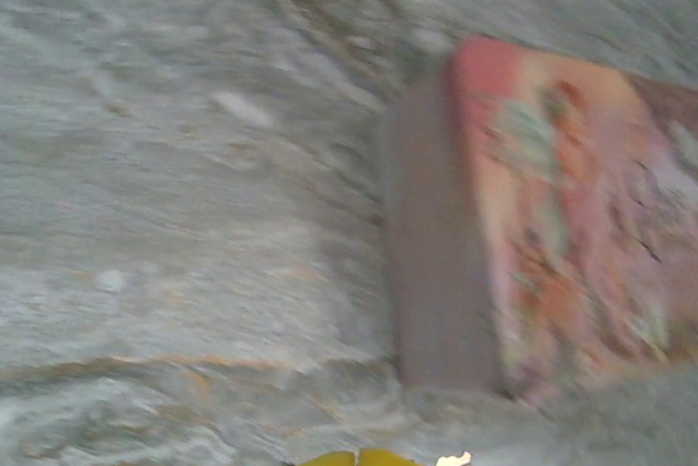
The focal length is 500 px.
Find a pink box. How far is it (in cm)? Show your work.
Pixel: (564, 233)
Endpoints: (550, 53), (577, 383)
Span in pixels = sqrt((577 - 550)^2 + (383 - 53)^2) = 331 px
Physical span: about 17.4 cm
Distance from the camera = focal length * physical span / span in pixels = 500 * 17.4 / 331 = 26.3 cm
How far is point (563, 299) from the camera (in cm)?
24.4
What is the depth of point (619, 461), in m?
0.384
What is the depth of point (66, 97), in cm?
22.5
